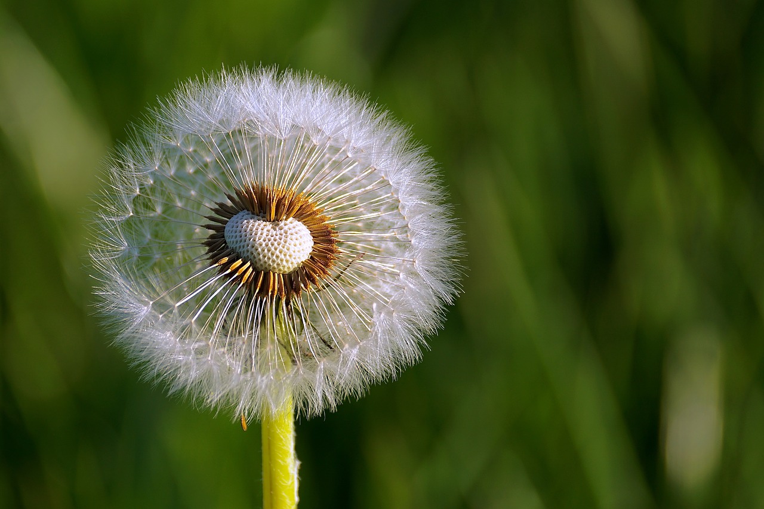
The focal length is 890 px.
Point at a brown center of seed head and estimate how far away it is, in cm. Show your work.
Pixel: (276, 215)
Edge pixels: (207, 218), (332, 264)
Apparent span = sqrt((332 - 207)^2 + (264 - 218)^2) = 133 px
Physical span ≈ 1.7 cm
Depth = focal length * physical span / apparent span = 890 * 1.7 / 133 = 11.4 cm
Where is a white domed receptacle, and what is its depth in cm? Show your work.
Pixel: (269, 241)
Edge pixels: (225, 230), (310, 252)
Apparent span = sqrt((310 - 225)^2 + (252 - 230)^2) = 88 px
Physical span ≈ 1.0 cm
Depth = focal length * physical span / apparent span = 890 * 1.0 / 88 = 10.1 cm
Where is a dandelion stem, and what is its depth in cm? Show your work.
Pixel: (280, 459)
Edge pixels: (279, 508), (287, 398)
Apparent span = sqrt((287 - 279)^2 + (508 - 398)^2) = 110 px
Physical span ≈ 1.2 cm
Depth = focal length * physical span / apparent span = 890 * 1.2 / 110 = 9.7 cm
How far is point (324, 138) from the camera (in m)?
0.124
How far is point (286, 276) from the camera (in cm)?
11.0
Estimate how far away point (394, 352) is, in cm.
11.5
